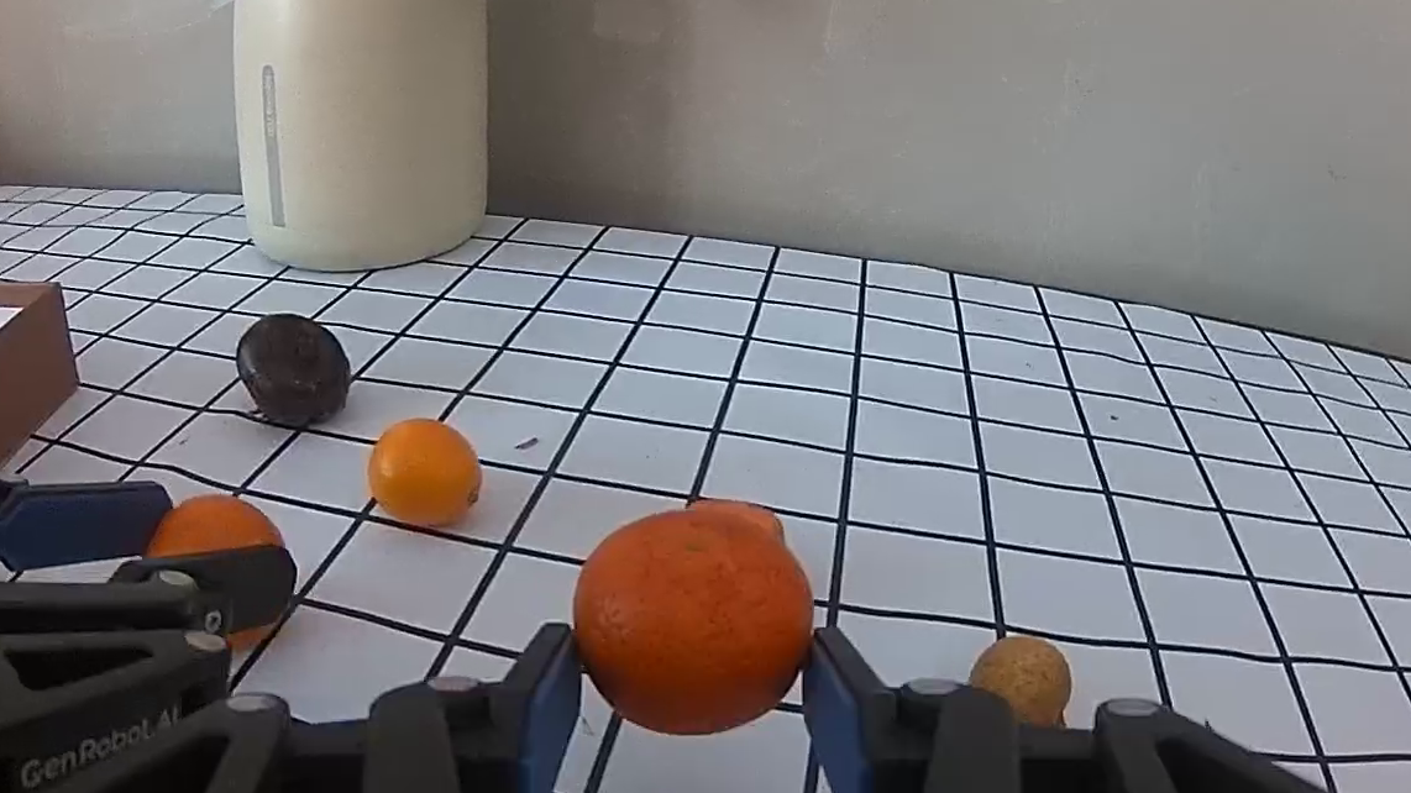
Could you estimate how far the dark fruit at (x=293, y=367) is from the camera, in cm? 29.8
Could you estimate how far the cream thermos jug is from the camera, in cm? 37.1
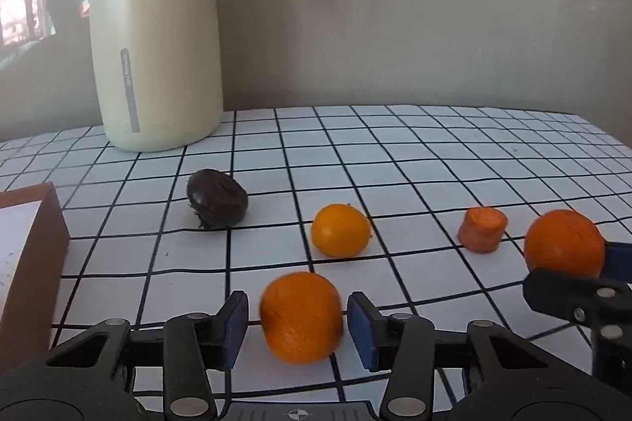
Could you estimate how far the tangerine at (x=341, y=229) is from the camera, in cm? 20.3
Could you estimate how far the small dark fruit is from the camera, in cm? 22.5
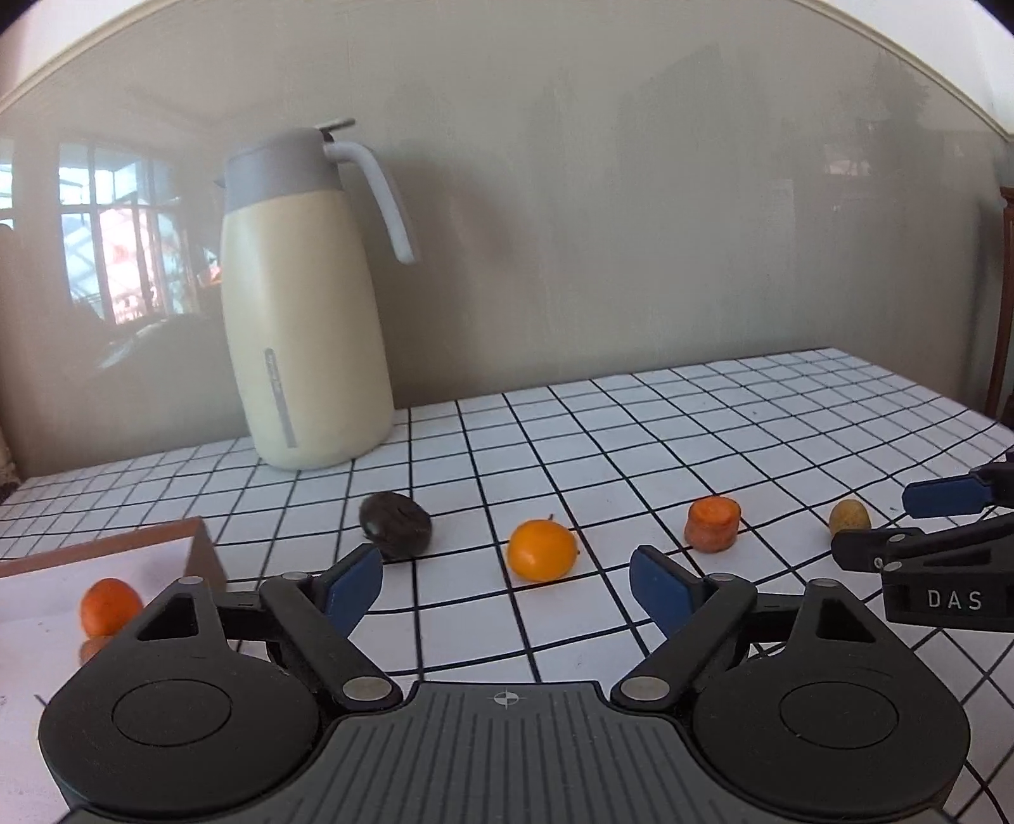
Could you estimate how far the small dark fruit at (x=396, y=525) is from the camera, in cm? 24.4
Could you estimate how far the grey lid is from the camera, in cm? 28.1
